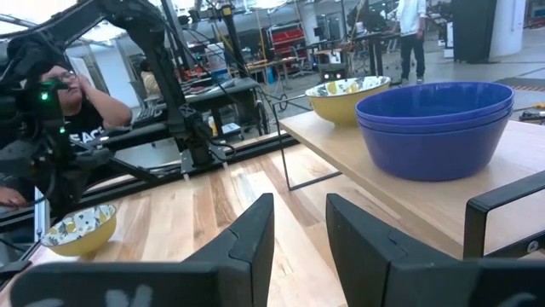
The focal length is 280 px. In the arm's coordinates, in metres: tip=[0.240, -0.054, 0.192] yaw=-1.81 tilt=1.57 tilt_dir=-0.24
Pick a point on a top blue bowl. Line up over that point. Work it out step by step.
Top blue bowl: pixel (444, 102)
Going straight down, the gripper lands: below the image
Gap right in the image: about 0.160 m
Gap up in the image: about 0.181 m
Image right, in the arm's axes = (cos(yaw), sin(yaw)) = (cos(-1.81), sin(-1.81)) = (-0.237, -0.972)
Image up, in the arm's axes = (-sin(yaw), cos(yaw)) = (0.972, -0.237)
Move = gap right * image right + gap up * image up = 0.160 * (-0.237, -0.972) + 0.181 * (0.972, -0.237) = (0.138, -0.198) m
Goal = tip + move = (0.240, -0.054) + (0.138, -0.198) = (0.378, -0.252) m
Length of the move = sqrt(0.138^2 + (-0.198)^2) = 0.241 m
Already lined up (within 0.02 m)? 0.241 >= 0.02, so no
